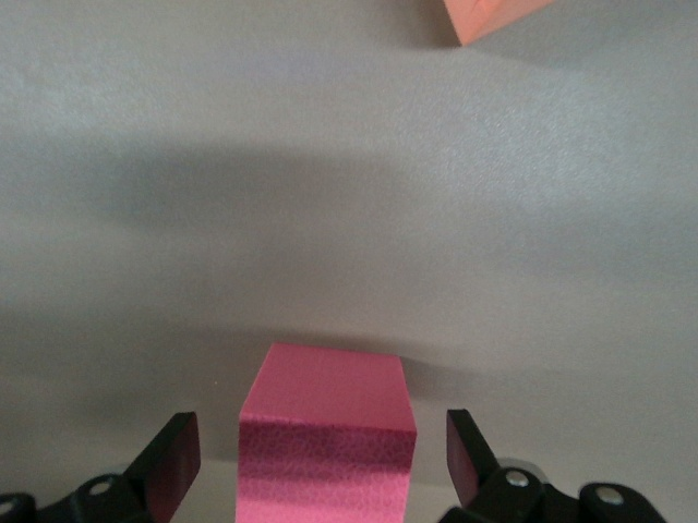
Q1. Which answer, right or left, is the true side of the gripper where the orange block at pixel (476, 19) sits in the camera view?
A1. right

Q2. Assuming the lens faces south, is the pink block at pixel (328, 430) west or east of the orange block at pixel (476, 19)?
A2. east

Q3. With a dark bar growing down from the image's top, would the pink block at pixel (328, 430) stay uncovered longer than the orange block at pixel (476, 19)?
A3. yes

